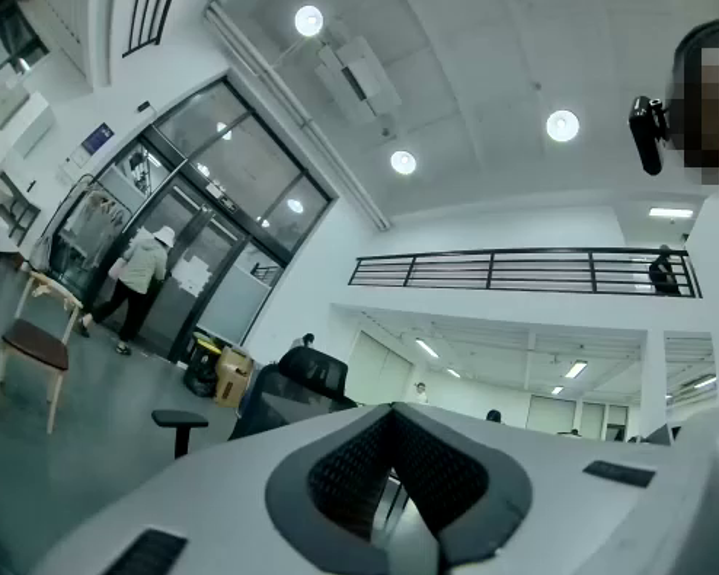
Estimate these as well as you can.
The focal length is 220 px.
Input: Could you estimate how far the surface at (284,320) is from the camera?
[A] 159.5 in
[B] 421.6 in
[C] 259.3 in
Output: A
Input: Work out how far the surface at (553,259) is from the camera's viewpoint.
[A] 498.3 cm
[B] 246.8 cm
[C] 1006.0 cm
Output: B
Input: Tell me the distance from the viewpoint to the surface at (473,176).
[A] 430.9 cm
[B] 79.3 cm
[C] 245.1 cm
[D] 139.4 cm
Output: A
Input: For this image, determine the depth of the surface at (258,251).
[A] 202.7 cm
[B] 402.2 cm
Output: B
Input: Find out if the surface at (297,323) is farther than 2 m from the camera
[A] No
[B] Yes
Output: B
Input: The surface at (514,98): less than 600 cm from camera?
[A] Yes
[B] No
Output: A
